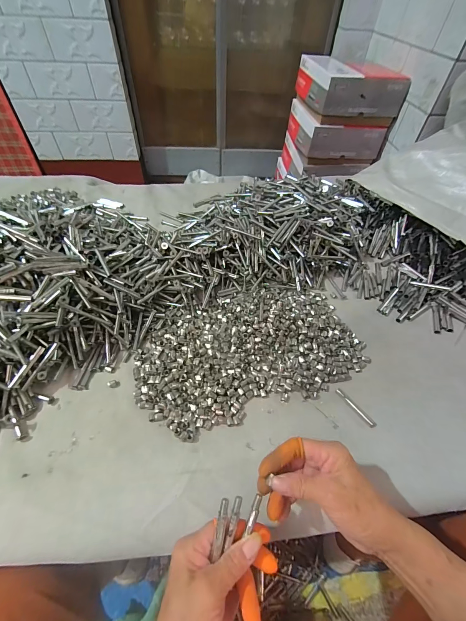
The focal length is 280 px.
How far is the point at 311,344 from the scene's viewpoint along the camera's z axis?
474 mm

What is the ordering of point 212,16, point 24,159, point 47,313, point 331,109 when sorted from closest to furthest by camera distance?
point 47,313 → point 331,109 → point 212,16 → point 24,159

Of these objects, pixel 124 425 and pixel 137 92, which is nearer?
pixel 124 425

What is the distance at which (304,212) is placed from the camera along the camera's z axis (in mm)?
588

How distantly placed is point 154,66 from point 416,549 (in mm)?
1712

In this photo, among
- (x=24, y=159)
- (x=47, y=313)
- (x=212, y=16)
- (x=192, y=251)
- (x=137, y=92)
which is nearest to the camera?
(x=47, y=313)

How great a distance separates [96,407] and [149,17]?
1502mm

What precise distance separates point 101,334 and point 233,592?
37.0cm

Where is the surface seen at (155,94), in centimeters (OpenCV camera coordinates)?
(-36.7, -102.7, 130.9)

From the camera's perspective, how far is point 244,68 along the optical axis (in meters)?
1.292

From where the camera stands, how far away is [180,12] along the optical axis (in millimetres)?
1122

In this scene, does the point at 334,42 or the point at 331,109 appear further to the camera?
the point at 334,42

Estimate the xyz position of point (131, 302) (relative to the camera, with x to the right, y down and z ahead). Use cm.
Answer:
(-18.2, -1.4, 49.3)

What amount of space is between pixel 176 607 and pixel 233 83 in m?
1.723

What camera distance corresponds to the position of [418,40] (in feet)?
2.971

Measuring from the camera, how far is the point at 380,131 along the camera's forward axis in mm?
1040

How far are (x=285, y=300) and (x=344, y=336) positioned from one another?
4.88 inches

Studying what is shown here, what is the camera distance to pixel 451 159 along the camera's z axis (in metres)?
0.607

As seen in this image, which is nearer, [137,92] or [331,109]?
[331,109]

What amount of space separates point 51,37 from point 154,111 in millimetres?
436

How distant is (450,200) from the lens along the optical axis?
594 millimetres

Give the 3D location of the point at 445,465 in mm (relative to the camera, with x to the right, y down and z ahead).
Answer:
(282, 206, 366)

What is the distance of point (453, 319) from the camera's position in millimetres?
506
